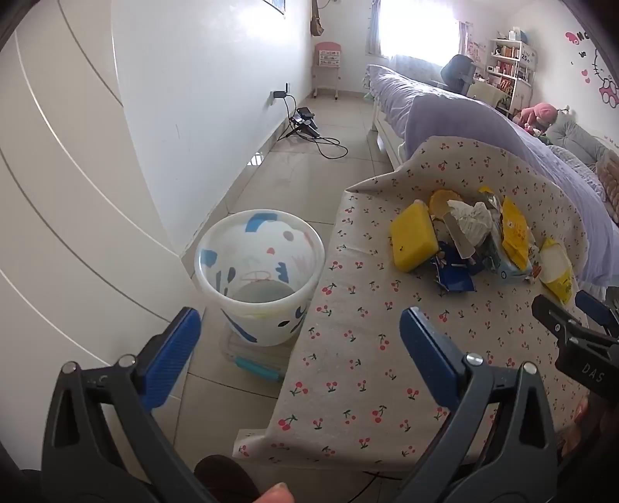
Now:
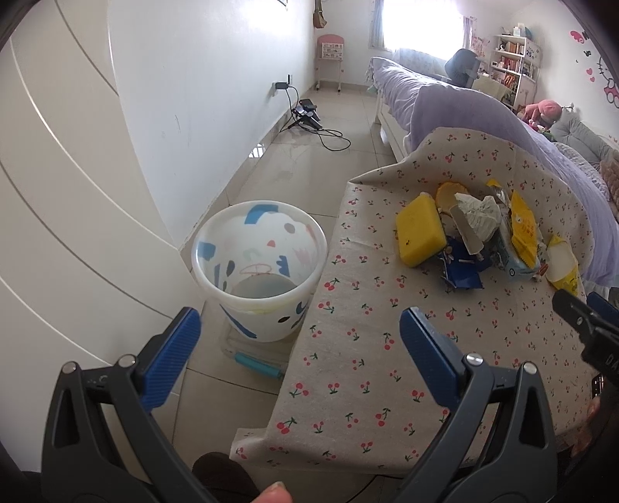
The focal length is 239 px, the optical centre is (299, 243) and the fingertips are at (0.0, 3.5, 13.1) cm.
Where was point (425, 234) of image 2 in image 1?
[417, 240]
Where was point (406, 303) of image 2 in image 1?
[401, 306]
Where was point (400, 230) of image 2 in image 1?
[394, 237]
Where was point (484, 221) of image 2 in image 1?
[475, 226]
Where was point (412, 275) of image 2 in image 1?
[406, 279]
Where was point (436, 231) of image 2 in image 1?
[429, 237]
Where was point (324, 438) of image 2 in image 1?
[323, 435]
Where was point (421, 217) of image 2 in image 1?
[414, 224]
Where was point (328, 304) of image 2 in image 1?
[326, 307]
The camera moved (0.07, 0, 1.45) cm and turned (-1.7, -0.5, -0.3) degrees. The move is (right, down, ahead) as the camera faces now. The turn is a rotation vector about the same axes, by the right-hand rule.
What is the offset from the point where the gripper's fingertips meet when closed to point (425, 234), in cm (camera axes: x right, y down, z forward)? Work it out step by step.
Same point in image 1: (417, 240)
Lens distortion: too large to triangulate
Depth ≈ 24.5 cm
Right of the camera ≈ 14.4 cm
Down from the camera ≈ -1.1 cm
From the fingertips = (right, down, depth) − fingertips = (14.4, -1.1, 24.5) − (0.0, 3.5, 13.1) = (14.4, -4.6, 11.4) cm
Between the fingers? no
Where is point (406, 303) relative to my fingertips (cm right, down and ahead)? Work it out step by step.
Same point in image 1: (401, 306)
Lens distortion: small
Without the rotation = (401, 306) rotated by (1.7, 0.5, 0.3) degrees = (402, 299)
Disparity in x = 402 − 406 = -4 px, too small to triangulate
Depth ≈ 24.2 cm
Right of the camera ≈ 12.0 cm
Down from the camera ≈ 6.7 cm
From the fingertips = (right, down, depth) − fingertips = (12.0, 6.7, 24.2) − (0.0, 3.5, 13.1) = (12.0, 3.2, 11.1) cm
Between the fingers? no
